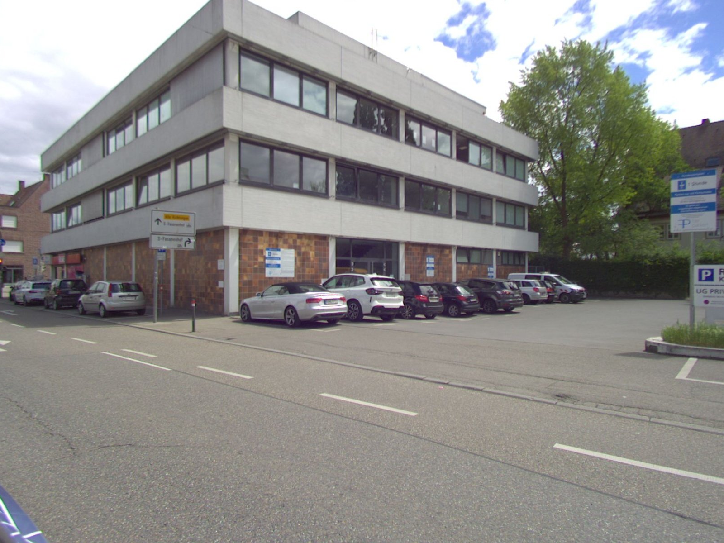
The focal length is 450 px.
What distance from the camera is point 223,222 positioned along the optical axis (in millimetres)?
16818

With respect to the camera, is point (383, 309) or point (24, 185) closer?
point (383, 309)

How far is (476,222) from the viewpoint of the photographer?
31.1 meters

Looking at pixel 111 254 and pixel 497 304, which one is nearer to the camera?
pixel 497 304

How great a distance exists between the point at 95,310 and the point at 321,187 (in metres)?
10.9

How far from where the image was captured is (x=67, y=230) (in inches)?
1406

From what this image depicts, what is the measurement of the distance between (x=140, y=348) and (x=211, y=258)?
8.80 meters

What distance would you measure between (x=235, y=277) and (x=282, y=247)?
256 centimetres

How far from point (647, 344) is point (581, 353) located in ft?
9.15

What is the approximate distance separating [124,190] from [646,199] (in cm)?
4830

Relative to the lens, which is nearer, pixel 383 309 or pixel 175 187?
pixel 383 309

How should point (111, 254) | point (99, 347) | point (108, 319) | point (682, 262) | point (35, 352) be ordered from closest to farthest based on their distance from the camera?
point (35, 352) < point (99, 347) < point (108, 319) < point (111, 254) < point (682, 262)

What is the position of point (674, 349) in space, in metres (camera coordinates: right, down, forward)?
(5.92, 1.44, 8.68)

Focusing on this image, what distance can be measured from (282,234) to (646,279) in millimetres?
29240

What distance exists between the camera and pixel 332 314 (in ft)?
44.7

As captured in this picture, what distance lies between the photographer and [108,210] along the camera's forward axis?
28.8 m

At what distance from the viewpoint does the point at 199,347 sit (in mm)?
10335

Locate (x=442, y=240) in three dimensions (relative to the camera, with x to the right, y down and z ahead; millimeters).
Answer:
(4788, -1801, 27030)

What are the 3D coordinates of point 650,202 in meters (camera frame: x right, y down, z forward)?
(29.85, -6.94, 47.34)

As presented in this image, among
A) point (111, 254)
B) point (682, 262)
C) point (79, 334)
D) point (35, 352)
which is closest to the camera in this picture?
point (35, 352)

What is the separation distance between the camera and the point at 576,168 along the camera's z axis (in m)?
40.0

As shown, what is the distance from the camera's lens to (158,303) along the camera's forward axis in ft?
73.9

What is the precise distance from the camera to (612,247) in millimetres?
37838
